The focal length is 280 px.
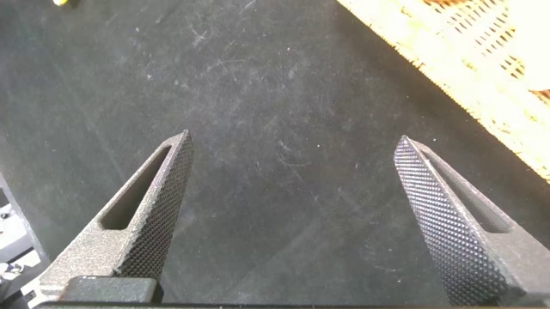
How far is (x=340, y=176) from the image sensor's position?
10.54 inches

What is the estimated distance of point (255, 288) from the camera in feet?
0.906

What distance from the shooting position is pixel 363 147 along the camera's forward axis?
10.45 inches

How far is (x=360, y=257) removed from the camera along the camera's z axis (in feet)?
0.841

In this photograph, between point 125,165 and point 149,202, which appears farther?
point 125,165

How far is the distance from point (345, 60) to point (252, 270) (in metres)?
0.230

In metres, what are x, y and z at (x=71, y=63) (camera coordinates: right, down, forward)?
(-0.267, -0.125, 0.366)

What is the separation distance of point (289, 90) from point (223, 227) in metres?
0.158

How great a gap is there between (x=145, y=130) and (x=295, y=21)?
209 millimetres

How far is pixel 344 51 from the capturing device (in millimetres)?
278

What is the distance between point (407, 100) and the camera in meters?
0.260

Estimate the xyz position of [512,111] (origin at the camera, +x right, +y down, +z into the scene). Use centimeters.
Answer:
(17.0, -3.3, 19.6)

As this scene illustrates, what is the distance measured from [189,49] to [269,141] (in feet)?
0.484

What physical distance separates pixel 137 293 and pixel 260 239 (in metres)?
0.222

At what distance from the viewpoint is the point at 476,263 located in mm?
81

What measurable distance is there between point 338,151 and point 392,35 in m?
0.118

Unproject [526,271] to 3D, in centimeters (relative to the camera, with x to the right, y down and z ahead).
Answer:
(6.6, 3.0, 7.2)

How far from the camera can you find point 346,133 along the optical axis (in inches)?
10.63

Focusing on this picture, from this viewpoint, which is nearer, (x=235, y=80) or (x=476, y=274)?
(x=476, y=274)

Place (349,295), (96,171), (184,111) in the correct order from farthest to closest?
(96,171) → (184,111) → (349,295)

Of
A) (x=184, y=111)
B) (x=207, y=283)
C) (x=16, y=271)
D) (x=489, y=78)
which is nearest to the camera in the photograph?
(x=489, y=78)

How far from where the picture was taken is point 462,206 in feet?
0.301
